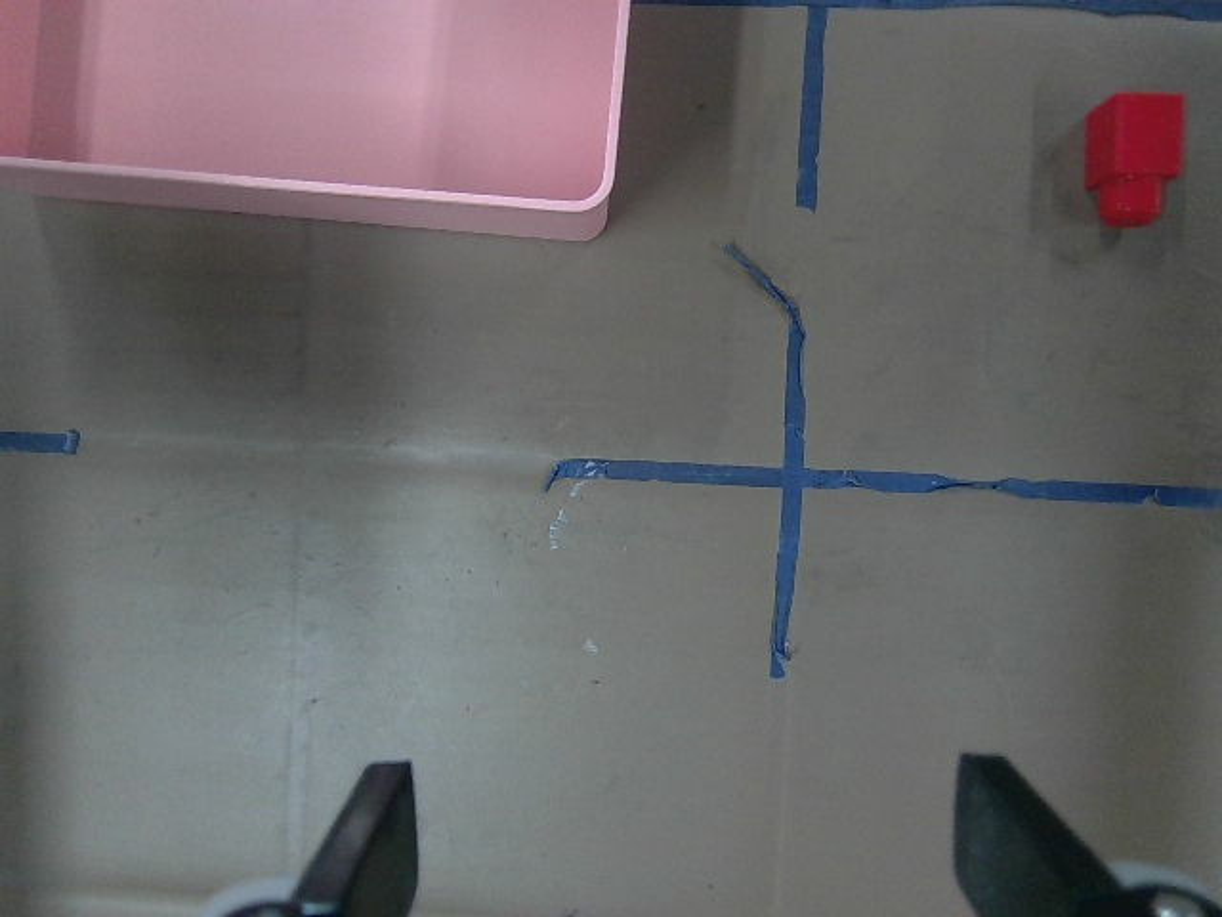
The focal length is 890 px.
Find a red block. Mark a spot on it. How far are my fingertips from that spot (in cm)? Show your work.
Where the fingertips would meet: pixel (680, 778), depth ≈ 16.0 cm
Red block: pixel (1135, 132), depth ≈ 40.4 cm
Forward = object depth - fingertip depth = 40.4 - 16.0 = 24.4 cm
Right of the fingertips ≈ 22.6 cm
Down from the fingertips ≈ -20.7 cm
Distance = sqrt(forward^2 + right^2 + down^2) = sqrt(24.4^2 + 22.6^2 + (-20.7)^2) = 39.2 cm
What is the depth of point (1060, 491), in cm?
44.2
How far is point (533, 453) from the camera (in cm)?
45.3
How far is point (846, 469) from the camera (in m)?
0.45
